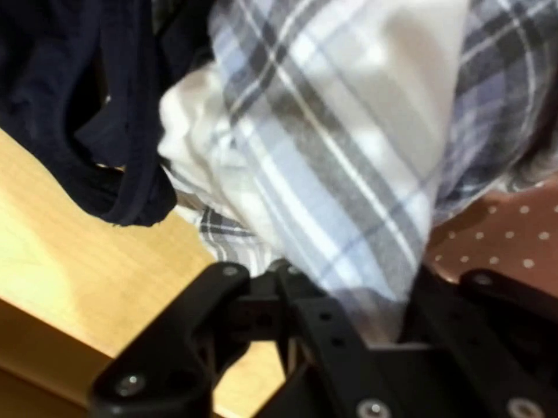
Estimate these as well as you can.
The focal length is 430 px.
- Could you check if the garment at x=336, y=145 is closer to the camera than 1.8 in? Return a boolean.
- false
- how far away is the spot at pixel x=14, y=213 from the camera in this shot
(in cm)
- The depth is 28.3 cm.
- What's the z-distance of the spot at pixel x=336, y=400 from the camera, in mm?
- I'd estimate 72 mm.
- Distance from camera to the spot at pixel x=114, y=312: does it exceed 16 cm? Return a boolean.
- true
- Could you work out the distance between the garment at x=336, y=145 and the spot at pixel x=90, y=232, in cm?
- They're about 23.5 cm apart.
